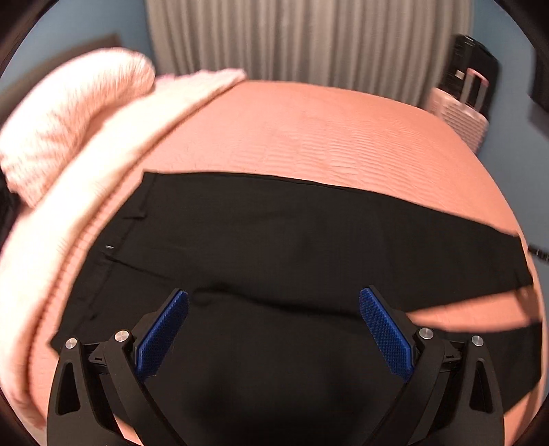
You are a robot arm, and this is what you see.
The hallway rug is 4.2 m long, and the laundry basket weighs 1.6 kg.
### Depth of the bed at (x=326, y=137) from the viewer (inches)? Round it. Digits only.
19

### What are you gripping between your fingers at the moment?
Nothing is gripped between your fingers, which are open.

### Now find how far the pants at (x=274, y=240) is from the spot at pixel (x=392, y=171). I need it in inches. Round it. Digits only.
13

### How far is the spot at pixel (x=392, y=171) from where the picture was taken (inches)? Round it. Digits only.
17

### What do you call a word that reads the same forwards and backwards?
A palindrome

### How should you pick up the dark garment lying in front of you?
Pinch a fold of fabric and lift gently

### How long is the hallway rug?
4.2 m

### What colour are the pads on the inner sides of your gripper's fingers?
Blue

